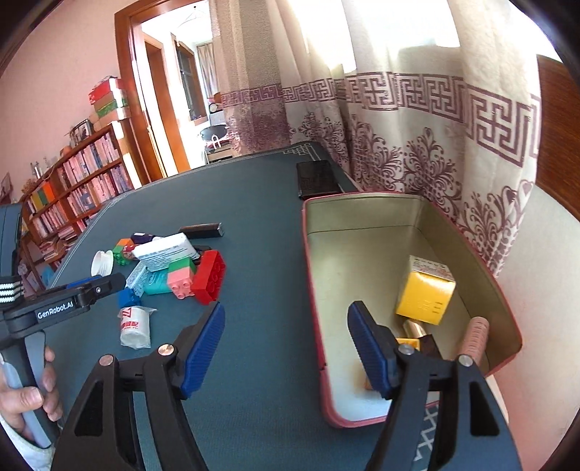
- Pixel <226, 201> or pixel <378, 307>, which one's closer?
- pixel <378, 307>
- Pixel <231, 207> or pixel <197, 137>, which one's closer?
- pixel <231, 207>
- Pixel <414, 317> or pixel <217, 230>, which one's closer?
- pixel <414, 317>
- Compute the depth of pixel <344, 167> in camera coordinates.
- ~46.1 centimetres
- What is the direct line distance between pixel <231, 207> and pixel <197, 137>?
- ~313.4 centimetres
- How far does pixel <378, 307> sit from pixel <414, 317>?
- ~4.7 centimetres
